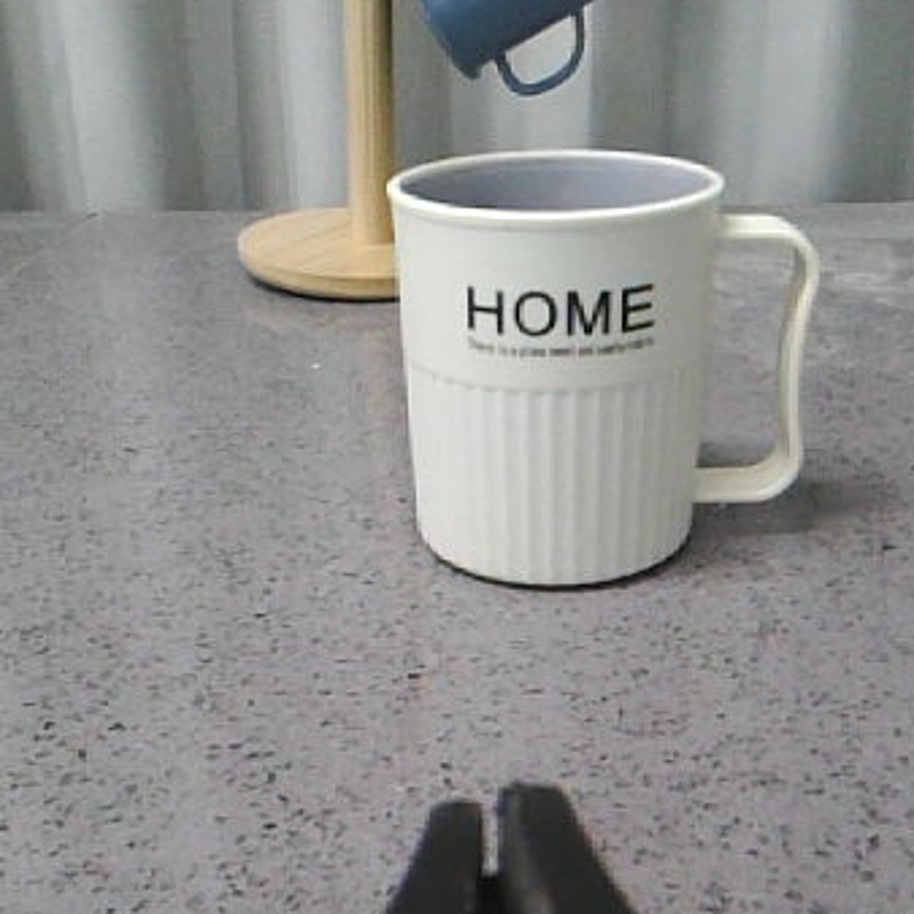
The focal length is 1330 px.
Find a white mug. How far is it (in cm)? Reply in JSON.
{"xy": [555, 269], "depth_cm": 30.2}
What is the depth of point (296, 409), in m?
0.464
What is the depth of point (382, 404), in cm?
46.9
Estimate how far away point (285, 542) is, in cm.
36.9
